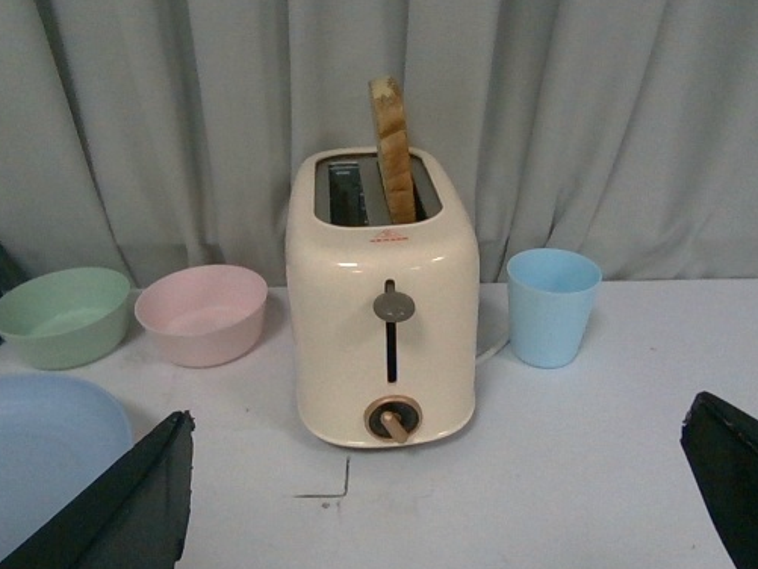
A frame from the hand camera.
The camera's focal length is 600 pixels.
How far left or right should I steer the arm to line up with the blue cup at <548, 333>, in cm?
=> Right by 14 centimeters
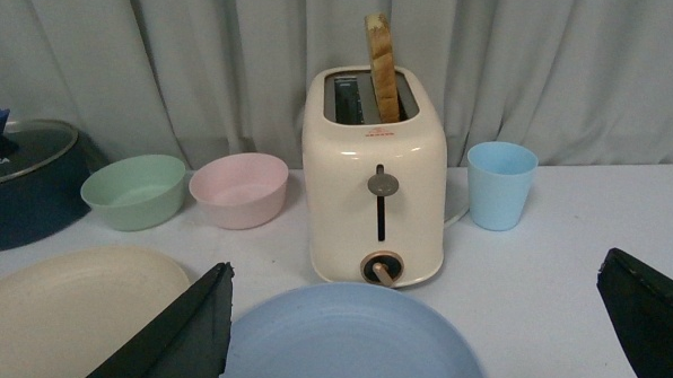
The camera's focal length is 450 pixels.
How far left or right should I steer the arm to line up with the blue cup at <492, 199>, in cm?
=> Right by 13 centimeters
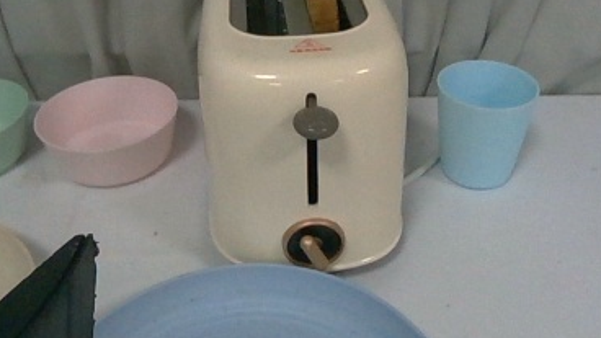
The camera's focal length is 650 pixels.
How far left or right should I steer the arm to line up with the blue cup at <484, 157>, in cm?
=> Right by 14 centimeters
